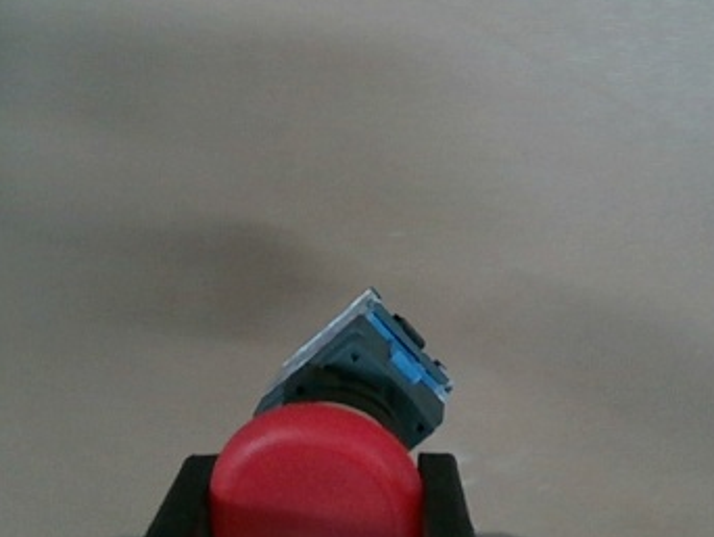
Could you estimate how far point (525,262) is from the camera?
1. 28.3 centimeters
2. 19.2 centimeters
1
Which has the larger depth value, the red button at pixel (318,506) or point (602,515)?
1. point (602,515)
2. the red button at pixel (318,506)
1
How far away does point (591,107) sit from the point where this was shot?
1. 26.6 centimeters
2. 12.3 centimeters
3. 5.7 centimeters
1
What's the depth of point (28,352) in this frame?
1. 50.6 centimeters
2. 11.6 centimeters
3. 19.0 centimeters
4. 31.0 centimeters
4
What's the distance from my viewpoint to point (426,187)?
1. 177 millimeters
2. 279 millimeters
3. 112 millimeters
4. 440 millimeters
2
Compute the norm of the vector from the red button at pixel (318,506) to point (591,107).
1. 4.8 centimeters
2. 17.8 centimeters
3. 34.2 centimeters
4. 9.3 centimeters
2
